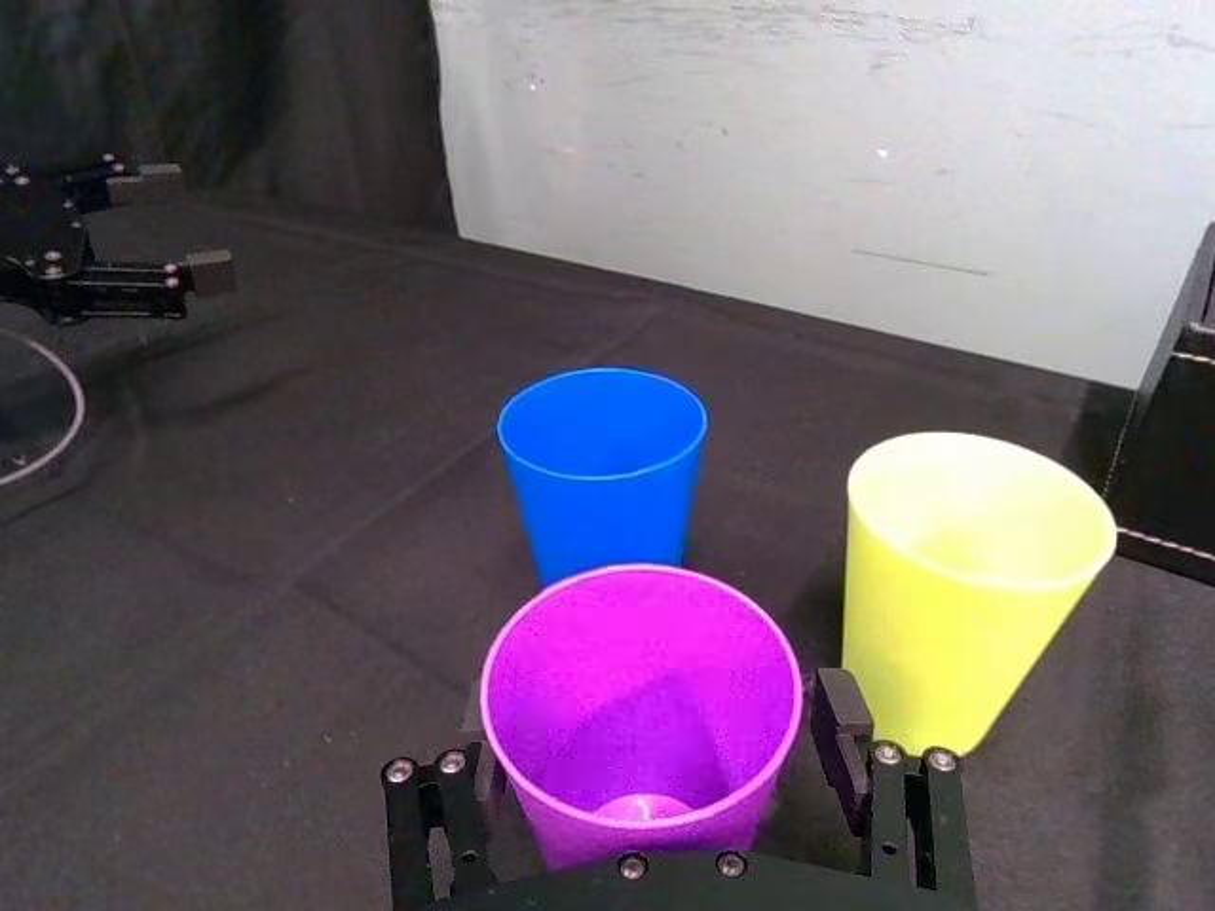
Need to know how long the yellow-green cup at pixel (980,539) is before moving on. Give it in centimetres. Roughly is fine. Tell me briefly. About 9 cm.
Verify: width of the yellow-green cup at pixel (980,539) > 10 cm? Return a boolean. False
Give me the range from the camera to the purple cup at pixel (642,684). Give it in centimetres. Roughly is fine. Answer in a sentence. I'd say 18 cm.
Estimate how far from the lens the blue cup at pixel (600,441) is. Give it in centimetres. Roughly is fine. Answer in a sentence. Its depth is about 27 cm.
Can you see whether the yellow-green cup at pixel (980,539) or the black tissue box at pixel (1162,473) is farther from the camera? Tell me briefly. Looks like the black tissue box.
